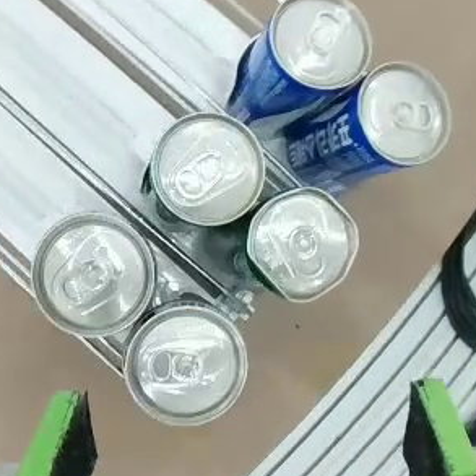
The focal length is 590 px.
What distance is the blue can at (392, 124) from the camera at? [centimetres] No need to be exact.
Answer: That's 27 centimetres.
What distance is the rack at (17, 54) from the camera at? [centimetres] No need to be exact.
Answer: That's 39 centimetres.
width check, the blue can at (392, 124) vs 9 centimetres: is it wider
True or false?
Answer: false
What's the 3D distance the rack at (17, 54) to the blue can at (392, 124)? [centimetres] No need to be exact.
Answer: Somewhere around 25 centimetres.
